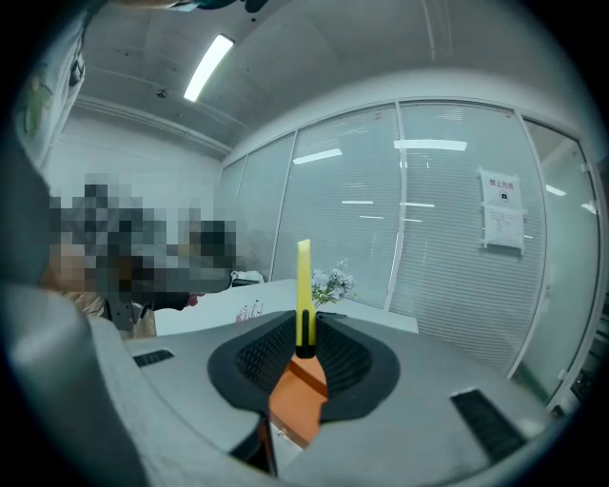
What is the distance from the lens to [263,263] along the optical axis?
163.9cm

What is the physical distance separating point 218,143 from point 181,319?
3596 mm

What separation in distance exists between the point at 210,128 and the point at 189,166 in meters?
0.997

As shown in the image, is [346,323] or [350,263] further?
[350,263]

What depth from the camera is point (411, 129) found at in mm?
779

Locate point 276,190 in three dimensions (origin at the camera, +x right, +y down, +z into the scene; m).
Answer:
(-0.333, -0.589, 1.615)

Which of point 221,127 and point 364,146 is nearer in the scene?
point 364,146

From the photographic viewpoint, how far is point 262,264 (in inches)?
65.05

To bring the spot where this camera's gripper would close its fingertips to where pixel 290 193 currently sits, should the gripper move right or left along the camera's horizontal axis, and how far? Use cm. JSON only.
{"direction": "left", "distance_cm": 14.0}

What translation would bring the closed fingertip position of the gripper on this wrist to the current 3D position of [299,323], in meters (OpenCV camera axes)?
(0.002, 0.015, 0.001)

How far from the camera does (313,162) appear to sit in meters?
1.310

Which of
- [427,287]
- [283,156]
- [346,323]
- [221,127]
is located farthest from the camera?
[221,127]

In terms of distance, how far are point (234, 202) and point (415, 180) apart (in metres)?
2.497

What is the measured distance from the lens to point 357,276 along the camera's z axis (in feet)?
3.191

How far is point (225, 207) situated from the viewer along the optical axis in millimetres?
2558

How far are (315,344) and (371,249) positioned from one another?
94.7 centimetres

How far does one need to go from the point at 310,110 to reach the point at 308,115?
0.280 feet

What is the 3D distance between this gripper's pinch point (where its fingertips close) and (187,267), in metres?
0.114

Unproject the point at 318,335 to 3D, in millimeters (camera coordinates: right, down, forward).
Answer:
(11, 75, 101)

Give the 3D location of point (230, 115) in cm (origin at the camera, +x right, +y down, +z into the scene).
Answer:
(-141.9, -240.5, 204.0)

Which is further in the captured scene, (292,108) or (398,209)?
(292,108)

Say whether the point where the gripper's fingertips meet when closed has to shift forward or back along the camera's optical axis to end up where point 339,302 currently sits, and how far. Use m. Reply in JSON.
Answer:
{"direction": "forward", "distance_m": 0.789}

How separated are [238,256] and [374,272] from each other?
1.853m

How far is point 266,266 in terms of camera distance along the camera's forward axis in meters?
1.588

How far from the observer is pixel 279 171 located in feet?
5.331

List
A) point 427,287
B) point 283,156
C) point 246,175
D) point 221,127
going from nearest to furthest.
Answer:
point 427,287
point 283,156
point 246,175
point 221,127

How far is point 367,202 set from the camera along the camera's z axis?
38.28 inches
